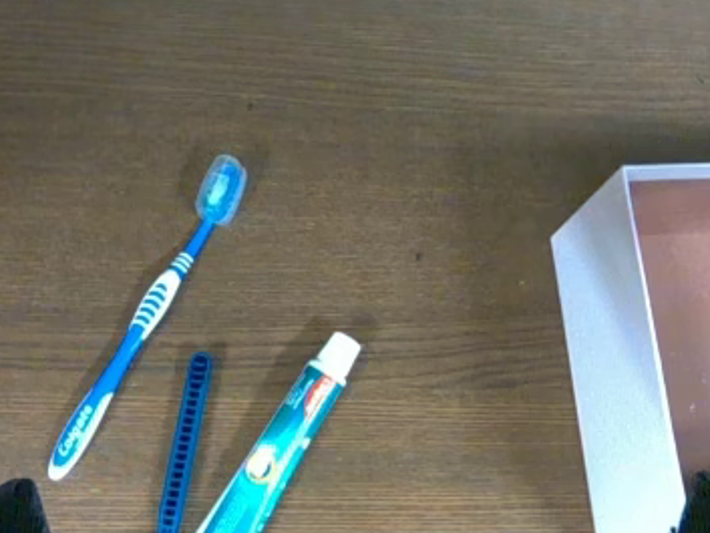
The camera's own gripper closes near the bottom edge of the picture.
Q: which way to nudge the arm for the toothbrush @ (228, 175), left or right
A: The answer is left.
Q: how far in front of the tool tip is the toothbrush, along the approach
A: Roughly 27.1 centimeters ahead of the tips.
